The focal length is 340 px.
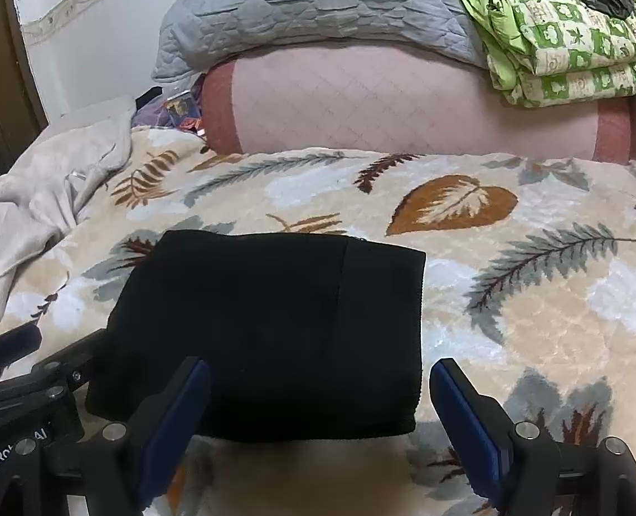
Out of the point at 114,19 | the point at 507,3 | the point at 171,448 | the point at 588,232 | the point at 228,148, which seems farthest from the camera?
the point at 114,19

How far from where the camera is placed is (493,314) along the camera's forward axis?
23.5cm

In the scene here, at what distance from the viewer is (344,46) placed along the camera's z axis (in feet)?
1.588

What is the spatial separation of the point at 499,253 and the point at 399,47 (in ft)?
1.219

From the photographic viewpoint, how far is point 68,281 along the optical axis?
0.306 m

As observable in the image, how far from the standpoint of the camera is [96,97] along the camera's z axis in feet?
3.043

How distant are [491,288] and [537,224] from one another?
0.119 metres

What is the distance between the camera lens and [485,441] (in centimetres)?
7.0

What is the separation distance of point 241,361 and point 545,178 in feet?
1.411

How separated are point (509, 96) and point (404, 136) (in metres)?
0.181

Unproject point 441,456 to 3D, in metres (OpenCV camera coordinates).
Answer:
(0.071, 0.114, 0.164)

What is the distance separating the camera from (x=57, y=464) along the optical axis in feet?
0.181

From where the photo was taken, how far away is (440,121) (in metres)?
0.477

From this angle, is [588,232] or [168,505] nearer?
[168,505]

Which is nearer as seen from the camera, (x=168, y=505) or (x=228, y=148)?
(x=168, y=505)

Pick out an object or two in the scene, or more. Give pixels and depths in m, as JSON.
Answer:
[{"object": "leaf-patterned blanket", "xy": [561, 310], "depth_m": 0.223}, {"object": "black pants", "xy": [276, 332], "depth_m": 0.193}]

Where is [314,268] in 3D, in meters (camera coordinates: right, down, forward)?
(-0.002, 0.006, 0.217)

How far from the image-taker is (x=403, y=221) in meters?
0.340
